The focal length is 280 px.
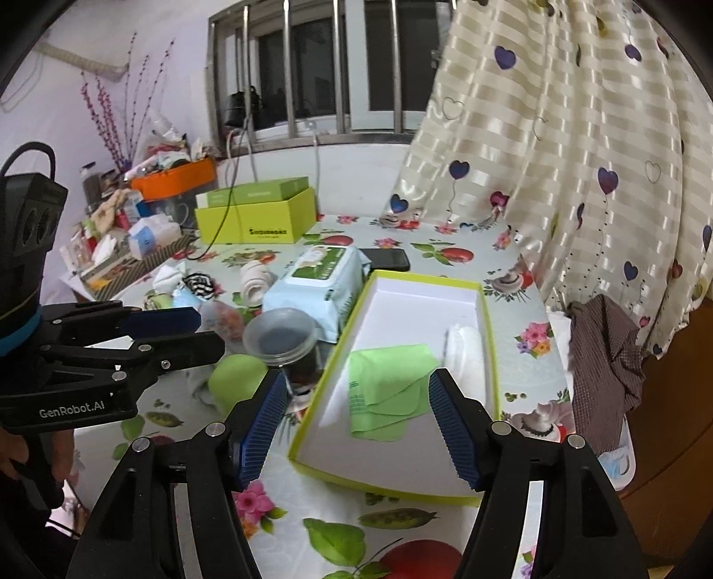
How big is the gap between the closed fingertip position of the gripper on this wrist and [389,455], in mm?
117

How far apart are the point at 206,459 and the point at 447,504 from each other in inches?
7.37

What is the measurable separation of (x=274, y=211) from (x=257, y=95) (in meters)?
0.439

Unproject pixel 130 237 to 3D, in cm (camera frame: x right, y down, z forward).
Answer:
(-60.2, -17.6, 53.4)

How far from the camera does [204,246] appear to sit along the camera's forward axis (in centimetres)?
60.1

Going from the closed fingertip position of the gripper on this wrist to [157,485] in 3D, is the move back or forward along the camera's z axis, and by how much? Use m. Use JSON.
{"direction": "back", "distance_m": 0.080}

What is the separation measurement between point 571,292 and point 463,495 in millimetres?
673

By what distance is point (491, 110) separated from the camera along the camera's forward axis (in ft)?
1.233

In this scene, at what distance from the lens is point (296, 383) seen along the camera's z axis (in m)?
0.255

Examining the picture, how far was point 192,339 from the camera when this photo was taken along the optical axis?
127 millimetres

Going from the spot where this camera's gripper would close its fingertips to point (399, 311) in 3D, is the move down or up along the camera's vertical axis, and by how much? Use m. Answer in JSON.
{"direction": "up", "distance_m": 0.025}

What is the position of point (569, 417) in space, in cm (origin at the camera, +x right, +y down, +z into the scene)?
(20.6, 11.0, 18.8)

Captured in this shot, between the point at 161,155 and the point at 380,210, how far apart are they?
2.185 ft

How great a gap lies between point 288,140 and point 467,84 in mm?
465

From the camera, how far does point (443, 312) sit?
353 millimetres

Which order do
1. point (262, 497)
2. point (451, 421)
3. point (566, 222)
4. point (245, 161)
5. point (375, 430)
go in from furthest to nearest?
point (245, 161)
point (566, 222)
point (375, 430)
point (262, 497)
point (451, 421)

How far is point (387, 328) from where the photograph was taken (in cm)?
33.2

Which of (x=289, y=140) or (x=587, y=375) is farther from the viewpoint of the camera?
(x=289, y=140)

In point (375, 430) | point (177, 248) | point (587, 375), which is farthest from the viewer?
point (177, 248)

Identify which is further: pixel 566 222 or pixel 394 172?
pixel 394 172

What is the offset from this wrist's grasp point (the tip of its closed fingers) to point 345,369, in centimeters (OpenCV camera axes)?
(-1.2, 3.2, 14.9)

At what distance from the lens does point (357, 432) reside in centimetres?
21.9

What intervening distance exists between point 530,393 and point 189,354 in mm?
300

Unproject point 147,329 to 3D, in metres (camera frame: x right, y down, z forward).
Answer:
(-0.139, 0.018, 0.143)

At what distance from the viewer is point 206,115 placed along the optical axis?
61.4cm

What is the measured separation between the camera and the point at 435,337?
0.315m

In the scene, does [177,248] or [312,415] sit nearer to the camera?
[312,415]
